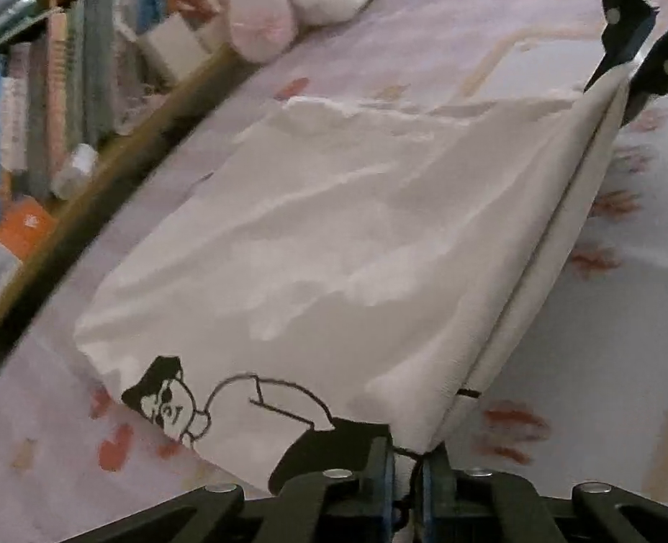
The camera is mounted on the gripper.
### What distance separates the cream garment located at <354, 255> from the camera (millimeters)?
264

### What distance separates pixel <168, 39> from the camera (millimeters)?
549

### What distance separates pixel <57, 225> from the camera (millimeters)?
506

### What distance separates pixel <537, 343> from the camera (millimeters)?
203

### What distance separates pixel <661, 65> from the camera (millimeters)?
174

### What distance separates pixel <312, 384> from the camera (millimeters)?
223

